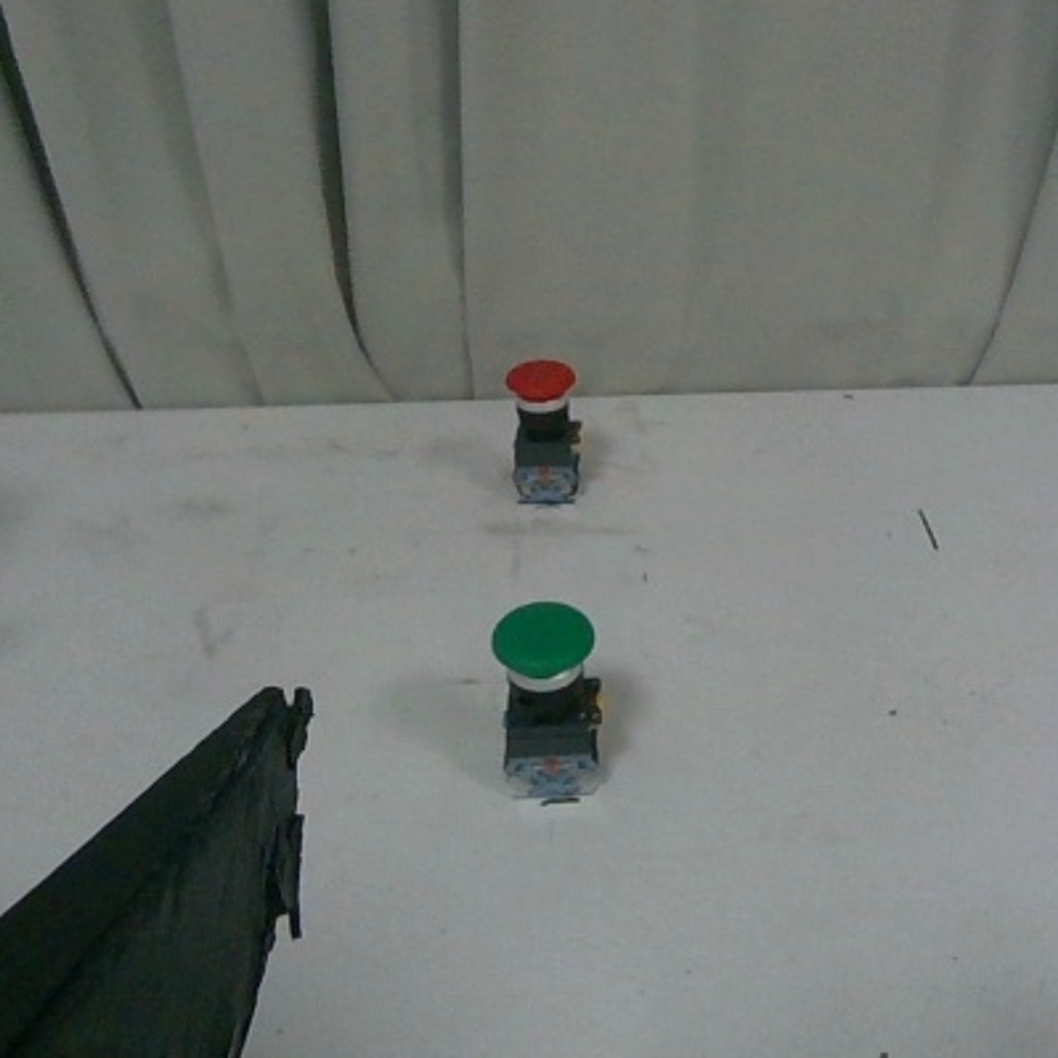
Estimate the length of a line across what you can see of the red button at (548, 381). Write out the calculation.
True size: about 3.7 cm
Endpoints: (507, 381), (574, 381)
Size in the image = 574 - 507 = 67 px
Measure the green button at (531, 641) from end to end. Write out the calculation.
True size: about 3.6 cm
Endpoints: (494, 641), (592, 641)
Size in the image = 592 - 494 = 98 px
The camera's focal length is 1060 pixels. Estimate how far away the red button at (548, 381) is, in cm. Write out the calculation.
Depth = focal length * true size / size in the image = 1060 * 3.7 / 67 = 58.5 cm
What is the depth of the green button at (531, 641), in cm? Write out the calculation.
Depth = focal length * true size / size in the image = 1060 * 3.6 / 98 = 38.9 cm
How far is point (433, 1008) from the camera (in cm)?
34.6
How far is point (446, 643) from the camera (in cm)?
50.5
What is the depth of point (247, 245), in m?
0.631
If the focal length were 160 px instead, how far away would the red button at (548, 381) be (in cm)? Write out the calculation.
Depth = focal length * true size / size in the image = 160 * 3.7 / 67 = 8.8 cm
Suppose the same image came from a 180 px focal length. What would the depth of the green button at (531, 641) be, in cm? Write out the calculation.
Depth = focal length * true size / size in the image = 180 * 3.6 / 98 = 6.6 cm
